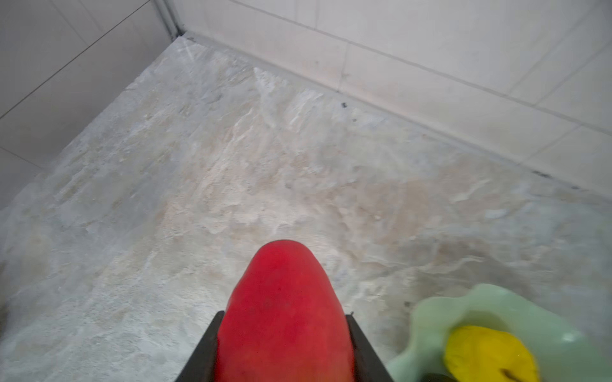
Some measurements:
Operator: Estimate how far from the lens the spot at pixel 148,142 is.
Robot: approx. 36.8 centimeters
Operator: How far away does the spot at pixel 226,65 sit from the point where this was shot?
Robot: approx. 43.3 centimeters
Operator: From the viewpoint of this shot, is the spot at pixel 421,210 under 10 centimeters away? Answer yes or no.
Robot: no
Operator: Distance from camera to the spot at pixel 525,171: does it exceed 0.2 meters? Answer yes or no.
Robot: yes
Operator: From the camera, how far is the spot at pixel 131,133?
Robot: approx. 37.6 centimeters
